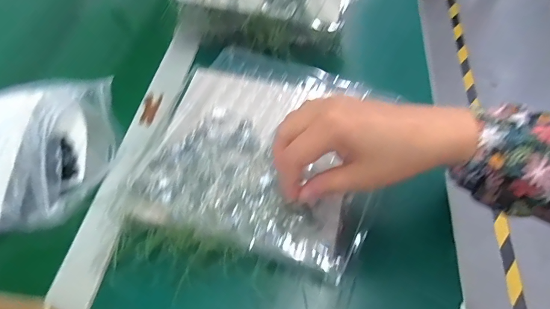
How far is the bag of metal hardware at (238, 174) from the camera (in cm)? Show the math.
Edges: (134, 181), (359, 247)
Real size ~ 23.3 cm
Size in pixels = sqrt((359 - 134)**2 + (247 - 181)**2) = 234 px
Focal length ~ 380 px
Distance from the camera = focal length * real size / size in pixels = 380 * 23.3 / 234 = 37.8 cm
